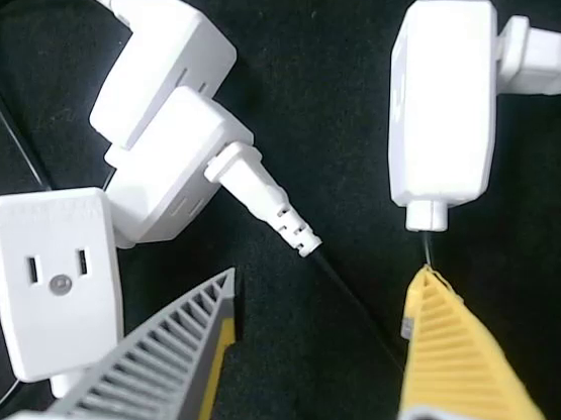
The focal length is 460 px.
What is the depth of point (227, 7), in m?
0.166
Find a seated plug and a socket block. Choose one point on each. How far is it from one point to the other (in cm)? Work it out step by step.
Seated plug: at (546, 56), depth ≈ 10.9 cm
Socket block: at (445, 105), depth ≈ 10.6 cm
Offset in the image plane ≈ 2.8 cm
Depth offset = 10.9 - 10.6 = 0.3 cm
Total distance = √(offset in the image plane² + depth offset²) = √(2.8² + 0.3²) = 2.8 cm
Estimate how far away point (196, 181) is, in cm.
13.7
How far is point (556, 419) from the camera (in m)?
0.118
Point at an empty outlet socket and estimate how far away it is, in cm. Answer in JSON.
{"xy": [55, 278], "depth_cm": 12.0}
